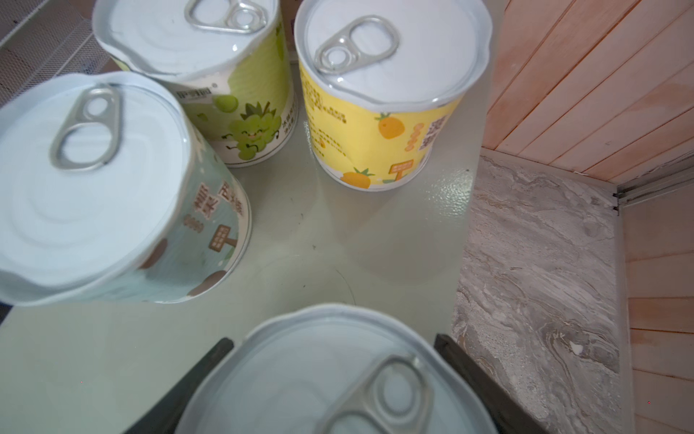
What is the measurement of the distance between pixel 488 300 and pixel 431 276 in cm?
42.2

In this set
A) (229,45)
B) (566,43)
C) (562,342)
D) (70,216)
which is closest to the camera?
(70,216)

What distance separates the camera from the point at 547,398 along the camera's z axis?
399mm

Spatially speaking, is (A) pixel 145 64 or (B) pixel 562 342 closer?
(A) pixel 145 64

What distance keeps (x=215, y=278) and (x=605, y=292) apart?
666 mm

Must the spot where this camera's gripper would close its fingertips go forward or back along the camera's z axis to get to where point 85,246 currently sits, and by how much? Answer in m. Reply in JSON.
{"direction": "back", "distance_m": 0.023}

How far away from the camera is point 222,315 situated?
4.74 inches

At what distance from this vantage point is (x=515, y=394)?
40.2cm

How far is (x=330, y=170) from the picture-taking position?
139 millimetres

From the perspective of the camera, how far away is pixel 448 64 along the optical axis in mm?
89

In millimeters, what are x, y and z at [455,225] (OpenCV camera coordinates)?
(69, 6, 132)

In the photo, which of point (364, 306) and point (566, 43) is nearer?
point (364, 306)

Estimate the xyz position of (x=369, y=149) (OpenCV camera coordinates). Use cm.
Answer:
(1.7, -2.6, 10.5)

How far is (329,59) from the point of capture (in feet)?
0.301

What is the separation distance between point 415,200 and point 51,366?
0.196m

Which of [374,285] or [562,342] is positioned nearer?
[374,285]

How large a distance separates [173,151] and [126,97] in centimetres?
3.1

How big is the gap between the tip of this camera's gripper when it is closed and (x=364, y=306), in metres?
0.032

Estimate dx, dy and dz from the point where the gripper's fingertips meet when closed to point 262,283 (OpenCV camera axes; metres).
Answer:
(-0.034, -0.016, 0.031)

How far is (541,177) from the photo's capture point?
1.720 feet

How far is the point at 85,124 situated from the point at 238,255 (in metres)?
0.075

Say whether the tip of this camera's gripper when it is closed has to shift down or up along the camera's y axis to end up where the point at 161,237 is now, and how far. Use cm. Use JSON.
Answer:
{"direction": "up", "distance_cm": 4.4}

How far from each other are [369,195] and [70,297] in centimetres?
12.3

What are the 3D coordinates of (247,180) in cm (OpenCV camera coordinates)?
(-4.9, -1.8, 14.5)

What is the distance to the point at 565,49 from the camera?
14.57 inches

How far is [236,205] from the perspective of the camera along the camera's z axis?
0.383ft

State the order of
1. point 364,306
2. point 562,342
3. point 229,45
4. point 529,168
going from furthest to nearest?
1. point 529,168
2. point 562,342
3. point 364,306
4. point 229,45
